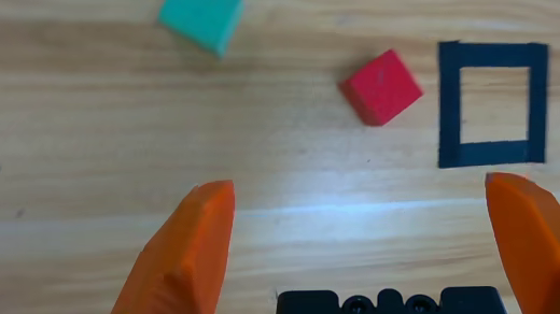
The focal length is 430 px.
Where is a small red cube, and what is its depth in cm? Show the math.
Position in the image: (382, 89)
Endpoints: (364, 67), (398, 113)
Apparent size = √((398 - 364)² + (113 - 67)²) = 57 px
Physical size ≈ 4.0 cm
Distance from the camera = focal length · physical size / apparent size = 430 · 4.0 / 57 = 30.2 cm
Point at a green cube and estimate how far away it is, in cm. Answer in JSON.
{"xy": [203, 9], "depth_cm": 27.0}
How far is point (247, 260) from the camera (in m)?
0.330
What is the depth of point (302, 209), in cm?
33.4
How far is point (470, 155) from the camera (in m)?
0.357
